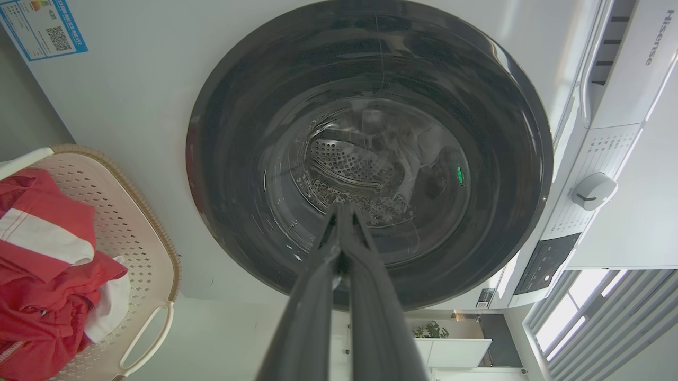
To grasp the white cloth near (x=107, y=315), the gripper must open about 4 cm.
From the lens, the basket is about 33 cm away.
The picture puts the white cloth near (x=107, y=315) at a depth of 39 cm.
